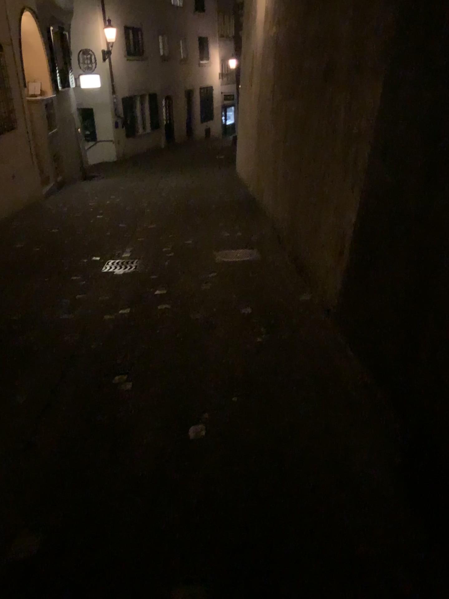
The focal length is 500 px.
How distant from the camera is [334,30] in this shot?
3279 millimetres

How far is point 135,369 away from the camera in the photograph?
2.98 m

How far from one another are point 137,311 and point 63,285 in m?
1.07

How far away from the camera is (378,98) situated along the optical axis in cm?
236

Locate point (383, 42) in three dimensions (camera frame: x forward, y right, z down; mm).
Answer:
(2326, 752, -1178)

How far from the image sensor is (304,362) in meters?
2.92

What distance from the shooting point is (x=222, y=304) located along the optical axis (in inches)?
157

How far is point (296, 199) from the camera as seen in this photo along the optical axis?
468 cm

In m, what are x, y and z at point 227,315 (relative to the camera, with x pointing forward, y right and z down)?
(3.72, 0.02, 0.17)

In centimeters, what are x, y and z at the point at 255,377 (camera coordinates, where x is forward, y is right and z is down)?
(280, 18, 47)

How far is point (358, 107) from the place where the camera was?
279 centimetres

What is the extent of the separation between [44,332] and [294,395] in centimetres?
197

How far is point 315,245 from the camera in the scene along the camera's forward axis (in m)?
3.94

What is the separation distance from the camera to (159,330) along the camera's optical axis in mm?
3545
